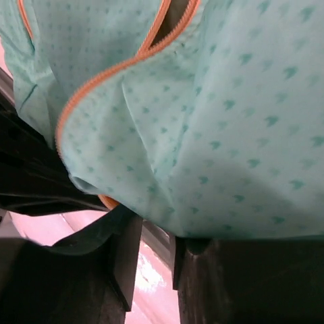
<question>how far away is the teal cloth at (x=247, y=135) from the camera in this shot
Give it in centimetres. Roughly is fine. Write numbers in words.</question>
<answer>seven centimetres</answer>
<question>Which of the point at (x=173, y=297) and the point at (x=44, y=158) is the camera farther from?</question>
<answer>the point at (x=173, y=297)</answer>
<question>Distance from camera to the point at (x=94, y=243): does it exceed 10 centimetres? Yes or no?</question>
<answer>no</answer>
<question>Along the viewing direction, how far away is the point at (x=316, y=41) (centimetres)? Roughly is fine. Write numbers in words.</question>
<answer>five centimetres</answer>
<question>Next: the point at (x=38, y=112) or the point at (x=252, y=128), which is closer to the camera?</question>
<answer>the point at (x=252, y=128)</answer>
